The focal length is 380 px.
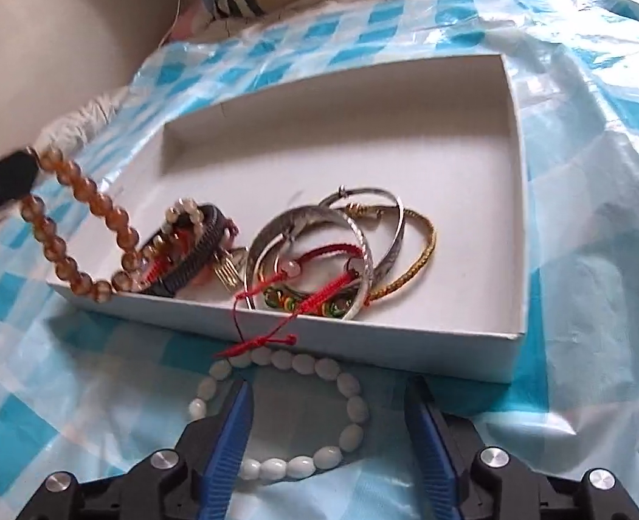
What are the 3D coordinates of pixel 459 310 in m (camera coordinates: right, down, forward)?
(0.053, 0.019, 0.134)

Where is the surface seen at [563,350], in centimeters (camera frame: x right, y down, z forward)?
(7.9, 2.7, 9.9)

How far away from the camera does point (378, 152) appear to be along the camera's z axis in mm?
213

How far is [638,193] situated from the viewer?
9.8cm

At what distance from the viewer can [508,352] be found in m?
0.091

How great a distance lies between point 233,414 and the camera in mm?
97

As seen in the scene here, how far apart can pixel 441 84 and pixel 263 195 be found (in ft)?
0.432

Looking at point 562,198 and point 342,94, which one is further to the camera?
point 342,94

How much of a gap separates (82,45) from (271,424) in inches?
44.06

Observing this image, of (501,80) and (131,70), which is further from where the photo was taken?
(131,70)

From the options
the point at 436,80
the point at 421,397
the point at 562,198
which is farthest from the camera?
the point at 436,80

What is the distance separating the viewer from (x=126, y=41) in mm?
878

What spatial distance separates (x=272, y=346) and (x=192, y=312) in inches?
1.40

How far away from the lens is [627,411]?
0.247 ft

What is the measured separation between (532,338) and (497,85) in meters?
0.157

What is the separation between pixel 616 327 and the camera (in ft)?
0.295

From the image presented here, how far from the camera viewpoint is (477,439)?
78 millimetres
